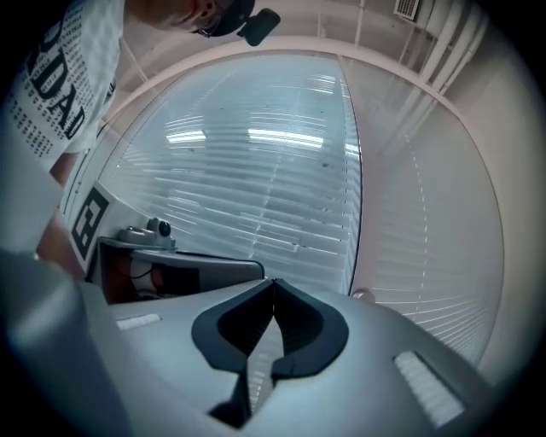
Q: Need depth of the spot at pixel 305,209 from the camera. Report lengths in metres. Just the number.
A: 0.229
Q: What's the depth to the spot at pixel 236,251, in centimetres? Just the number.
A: 22.2
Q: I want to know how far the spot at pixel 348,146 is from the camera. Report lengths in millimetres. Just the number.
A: 255
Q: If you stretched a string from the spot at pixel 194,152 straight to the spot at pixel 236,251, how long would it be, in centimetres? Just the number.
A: 30.9
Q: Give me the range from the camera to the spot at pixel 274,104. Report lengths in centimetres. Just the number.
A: 33.6
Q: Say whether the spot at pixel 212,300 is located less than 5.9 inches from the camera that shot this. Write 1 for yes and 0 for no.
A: 1
